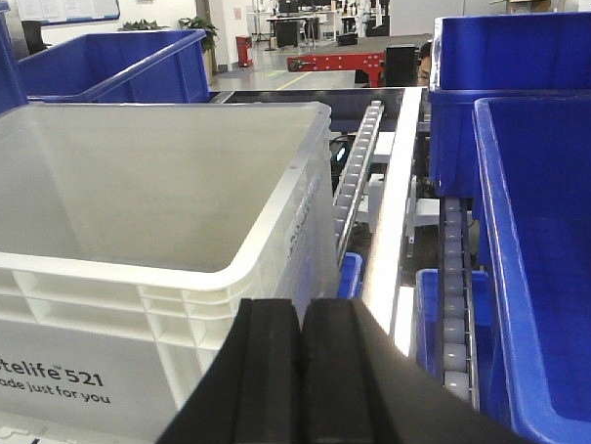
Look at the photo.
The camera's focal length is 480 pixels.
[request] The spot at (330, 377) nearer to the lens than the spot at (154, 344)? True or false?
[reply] True.
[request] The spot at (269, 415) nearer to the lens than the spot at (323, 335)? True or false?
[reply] True.
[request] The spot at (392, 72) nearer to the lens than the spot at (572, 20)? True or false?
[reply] False.
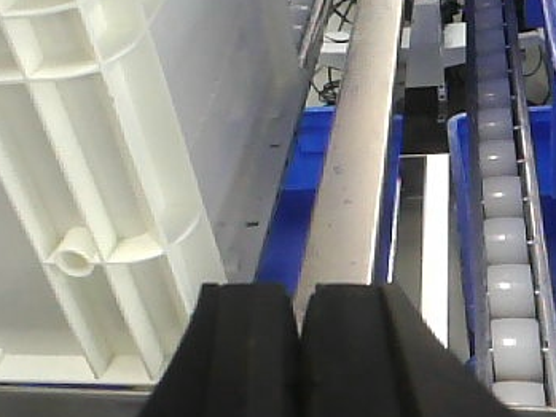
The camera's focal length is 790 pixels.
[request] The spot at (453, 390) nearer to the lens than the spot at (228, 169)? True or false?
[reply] True.
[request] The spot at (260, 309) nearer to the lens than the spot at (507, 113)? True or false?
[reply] True.
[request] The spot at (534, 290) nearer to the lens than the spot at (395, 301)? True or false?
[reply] False.
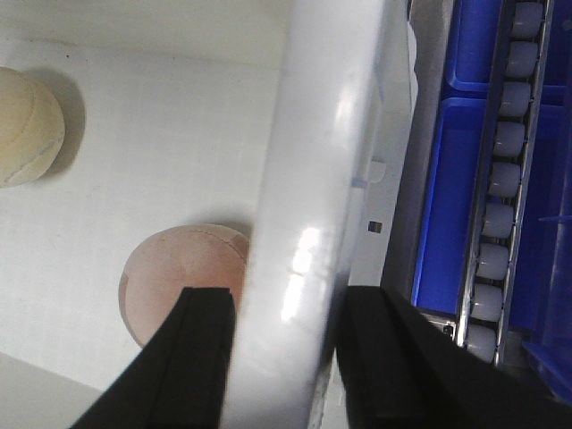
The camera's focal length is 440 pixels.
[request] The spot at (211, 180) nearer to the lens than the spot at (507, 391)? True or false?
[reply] False.
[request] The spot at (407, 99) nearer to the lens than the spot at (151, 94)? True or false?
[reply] True.
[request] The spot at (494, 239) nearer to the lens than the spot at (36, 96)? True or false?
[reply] False.
